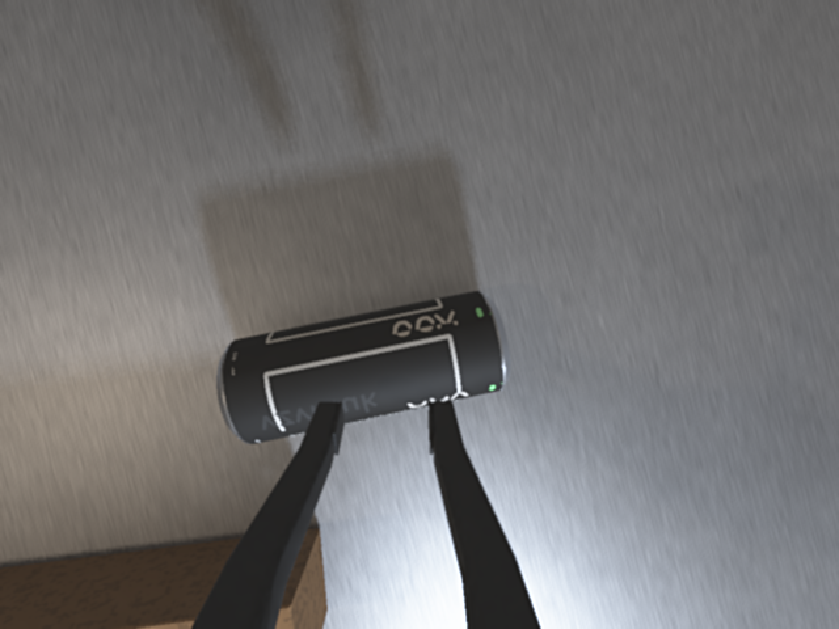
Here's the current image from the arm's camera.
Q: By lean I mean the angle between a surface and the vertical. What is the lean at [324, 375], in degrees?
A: 85
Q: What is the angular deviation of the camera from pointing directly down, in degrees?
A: 3
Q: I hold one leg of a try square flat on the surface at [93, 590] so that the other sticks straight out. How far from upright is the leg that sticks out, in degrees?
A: 90
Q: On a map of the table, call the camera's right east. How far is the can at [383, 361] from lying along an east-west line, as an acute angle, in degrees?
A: 12
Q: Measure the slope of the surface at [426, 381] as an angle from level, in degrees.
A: 24
